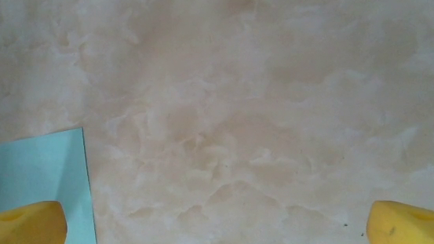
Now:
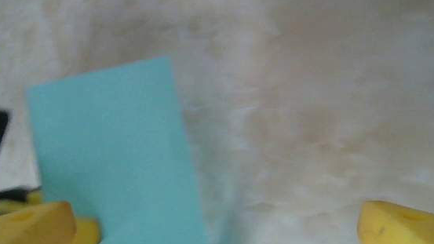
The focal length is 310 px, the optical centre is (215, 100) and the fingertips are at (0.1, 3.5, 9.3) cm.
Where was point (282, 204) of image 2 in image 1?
[160, 205]
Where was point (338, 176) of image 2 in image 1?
[202, 169]
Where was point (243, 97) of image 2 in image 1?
[115, 106]
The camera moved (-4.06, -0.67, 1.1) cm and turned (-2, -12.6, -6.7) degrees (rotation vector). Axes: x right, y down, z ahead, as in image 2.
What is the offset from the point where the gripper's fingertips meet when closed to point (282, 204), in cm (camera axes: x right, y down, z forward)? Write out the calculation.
In image 1: (160, 205)
Lens distortion: small
With the camera's turn undone = (160, 205) rotated by (2, 12.6, 6.7) degrees = (218, 188)
Parallax in x = 218 - 282 = -64 px
Pixels from centre = 218 - 215 = 3 px
Depth = (focal length * move right - pixels from centre * move ahead) / parallax = (310 * (-4.06) - 3 * 1.1) / (-64) = (-1258.6 - 3.3) / (-64) = -1261.9 / (-64) = 19.7 cm
Right of the camera = (x - centre x) * depth / focal length = (282 - 215) * 19.7 / 310 = 4.3 cm
Down from the camera = (y - centre y) * depth / focal length = (204 - 100) * 19.7 / 310 = 6.6 cm
From the fingertips = (right, down, depth) - fingertips = (4.3, 6.6, 19.7) - (0.1, 3.5, 9.3) = (4.2, 3.1, 10.4) cm
Would closing now pinch that exact spot? no
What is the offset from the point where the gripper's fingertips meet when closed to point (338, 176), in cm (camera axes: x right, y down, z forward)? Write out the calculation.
In image 1: (202, 169)
Lens distortion: small
With the camera's turn undone = (202, 169) rotated by (2, 12.6, 6.7) degrees = (263, 161)
Parallax in x = 263 - 338 = -75 px
Pixels from centre = 263 - 215 = 48 px
Depth = (focal length * move right - pixels from centre * move ahead) / parallax = (310 * (-4.06) - 48 * 1.1) / (-75) = (-1258.6 - 52.8) / (-75) = -1311.4 / (-75) = 17.5 cm
Right of the camera = (x - centre x) * depth / focal length = (338 - 215) * 17.5 / 310 = 6.9 cm
Down from the camera = (y - centre y) * depth / focal length = (176 - 100) * 17.5 / 310 = 4.3 cm
From the fingertips = (right, down, depth) - fingertips = (6.9, 4.3, 17.5) - (0.1, 3.5, 9.3) = (6.8, 0.8, 8.2) cm
Would closing now pinch that exact spot? no
